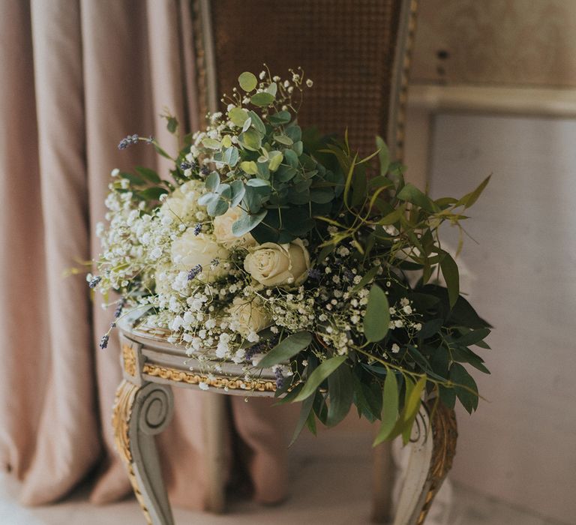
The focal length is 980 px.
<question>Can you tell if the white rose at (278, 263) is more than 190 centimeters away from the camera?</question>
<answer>no</answer>
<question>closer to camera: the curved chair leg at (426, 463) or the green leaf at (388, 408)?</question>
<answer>the green leaf</answer>
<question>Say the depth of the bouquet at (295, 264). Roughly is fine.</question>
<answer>about 115 centimeters</answer>
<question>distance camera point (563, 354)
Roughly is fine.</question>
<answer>about 167 centimeters</answer>
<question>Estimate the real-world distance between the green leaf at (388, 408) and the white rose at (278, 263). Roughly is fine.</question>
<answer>about 21 centimeters</answer>
